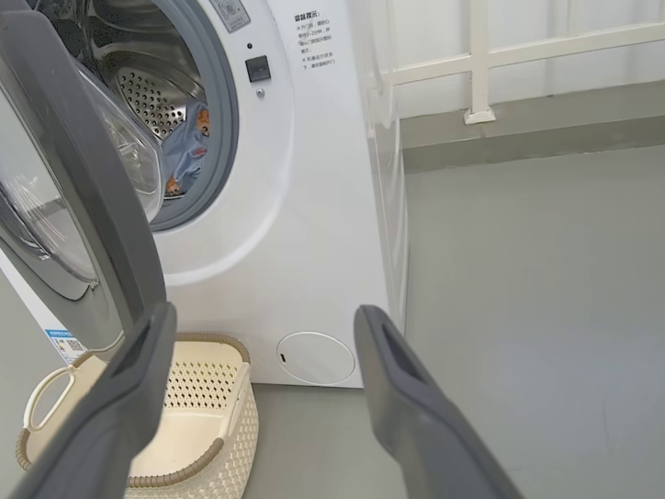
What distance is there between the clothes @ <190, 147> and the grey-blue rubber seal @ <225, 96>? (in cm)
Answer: 16.9
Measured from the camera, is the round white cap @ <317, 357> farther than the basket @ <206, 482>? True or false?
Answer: True.
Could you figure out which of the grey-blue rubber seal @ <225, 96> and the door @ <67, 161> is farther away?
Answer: grey-blue rubber seal
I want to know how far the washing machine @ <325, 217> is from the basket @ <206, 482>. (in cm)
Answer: 28.9
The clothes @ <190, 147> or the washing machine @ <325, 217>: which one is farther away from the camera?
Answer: clothes
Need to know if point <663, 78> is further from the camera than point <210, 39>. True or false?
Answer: True.
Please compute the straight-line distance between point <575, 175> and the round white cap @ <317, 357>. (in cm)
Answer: 76.7
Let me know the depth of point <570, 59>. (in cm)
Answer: 116.6
